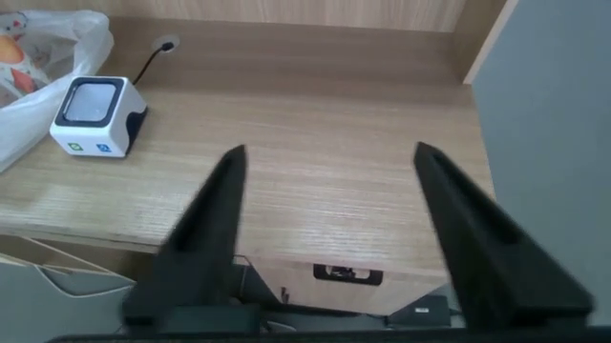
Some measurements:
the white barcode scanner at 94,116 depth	45.9cm
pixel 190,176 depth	46.9cm
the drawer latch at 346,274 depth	46.2cm
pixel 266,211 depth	43.7cm
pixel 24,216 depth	44.4cm
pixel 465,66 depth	54.4cm
